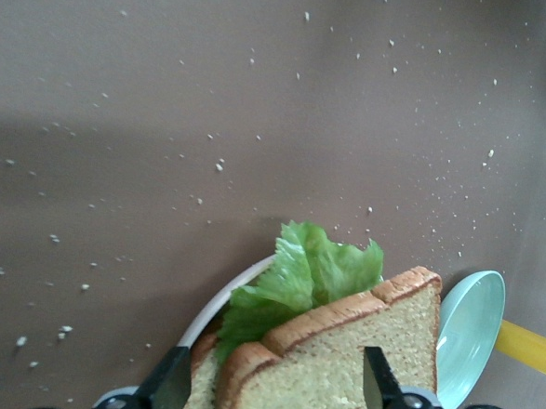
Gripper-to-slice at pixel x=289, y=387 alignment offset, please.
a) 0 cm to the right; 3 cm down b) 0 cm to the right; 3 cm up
a
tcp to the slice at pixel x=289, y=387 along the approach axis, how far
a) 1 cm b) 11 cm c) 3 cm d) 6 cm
c
